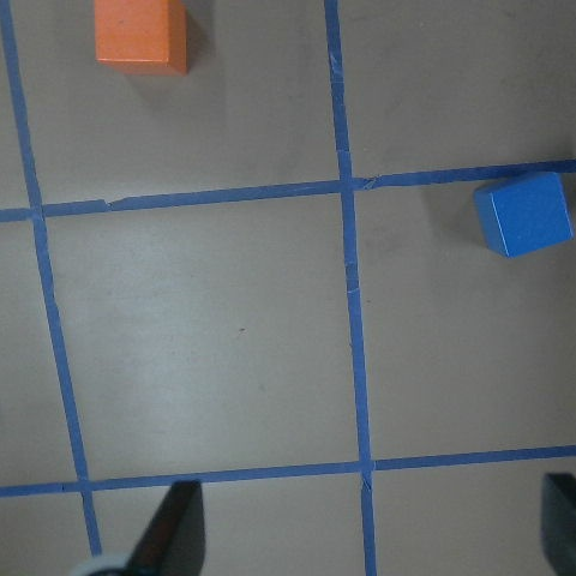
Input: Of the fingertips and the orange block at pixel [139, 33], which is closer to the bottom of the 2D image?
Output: the fingertips
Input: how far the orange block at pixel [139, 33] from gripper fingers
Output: 33.3 centimeters
